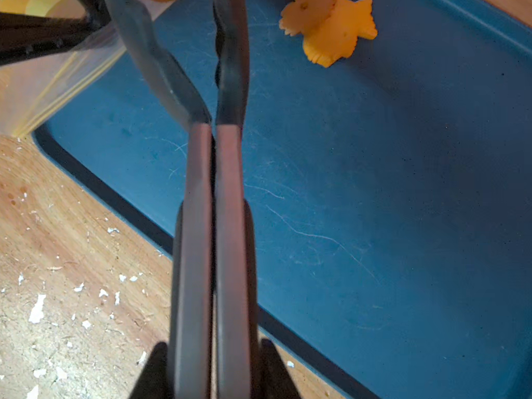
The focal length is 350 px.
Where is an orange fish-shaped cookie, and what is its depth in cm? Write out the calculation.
Location: (330, 40)
Opposite edges: (305, 54), (371, 5)
Apparent span = sqrt((371 - 305)^2 + (54 - 5)^2) = 82 px
Real span ≈ 6.1 cm
Distance = focal length * real span / apparent span = 350 * 6.1 / 82 = 26.0 cm
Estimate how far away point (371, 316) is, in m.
0.238
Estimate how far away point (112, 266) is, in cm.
25.5
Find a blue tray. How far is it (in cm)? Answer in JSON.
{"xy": [448, 165], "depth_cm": 25.0}
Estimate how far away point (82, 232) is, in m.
0.261
